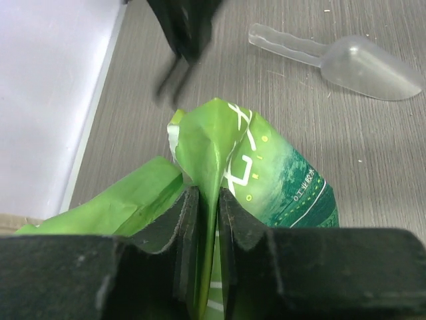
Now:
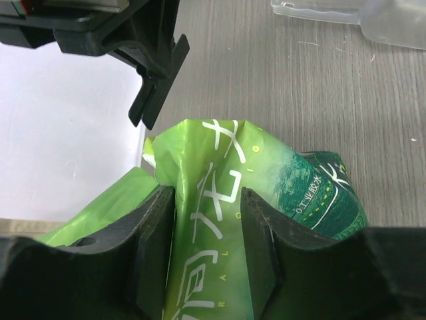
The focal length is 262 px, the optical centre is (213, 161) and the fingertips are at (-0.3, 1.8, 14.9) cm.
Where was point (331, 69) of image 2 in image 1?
[295, 97]
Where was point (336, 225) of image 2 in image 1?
[319, 216]
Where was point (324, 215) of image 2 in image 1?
[312, 205]
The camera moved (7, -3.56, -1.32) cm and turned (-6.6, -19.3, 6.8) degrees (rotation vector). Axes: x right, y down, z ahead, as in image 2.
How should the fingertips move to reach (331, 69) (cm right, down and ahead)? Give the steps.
In image 1: (295, 97)
Lens distortion: small
With the camera's turn undone = (295, 97) rotated by (6.6, 19.3, -6.8) degrees = (401, 30)
Disparity in x = 401 - 331 = 70 px
Pixels from centre = 401 - 213 = 188 px
Depth = (focal length * move right - pixels from centre * move ahead) / disparity = (262 * 7 - 188 * (-1.32)) / 70 = (1834 - (-248.16)) / 70 = 2082.16 / 70 = 29.7 cm
Right of the camera ~ 13.5 cm
Down from the camera ~ -10.6 cm
Offset = (right, down, depth) - fingertips = (13.5, -10.6, 29.7) - (-0.3, 1.8, 14.9) = (13.8, -12.4, 14.8) cm
Between the fingers? no
